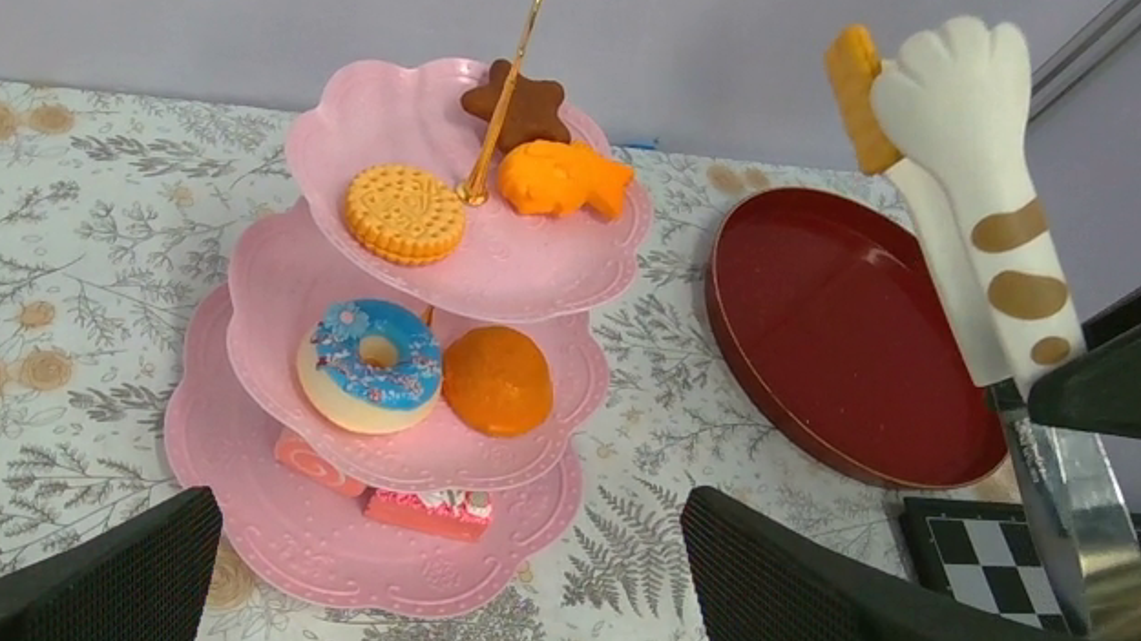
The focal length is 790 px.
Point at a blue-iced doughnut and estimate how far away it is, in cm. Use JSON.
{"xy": [367, 357], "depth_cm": 37.4}
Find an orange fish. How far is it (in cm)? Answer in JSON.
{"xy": [561, 178], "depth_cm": 33.4}
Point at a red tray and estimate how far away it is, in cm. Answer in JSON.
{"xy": [829, 325], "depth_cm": 67.9}
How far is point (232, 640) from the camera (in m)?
0.415
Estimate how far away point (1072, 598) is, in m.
0.276
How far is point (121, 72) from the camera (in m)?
0.564
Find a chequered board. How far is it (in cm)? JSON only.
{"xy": [964, 535], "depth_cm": 58.3}
